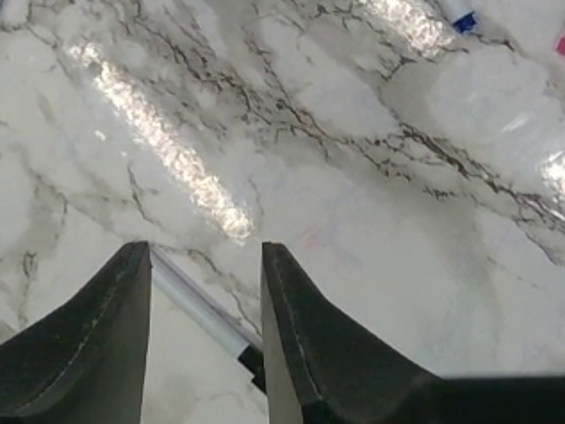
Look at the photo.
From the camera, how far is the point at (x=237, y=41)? It's roughly 12.1 inches from the lens.
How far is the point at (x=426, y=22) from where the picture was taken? 11.2 inches.
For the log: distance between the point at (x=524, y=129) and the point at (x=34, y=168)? They're about 8.9 inches apart.
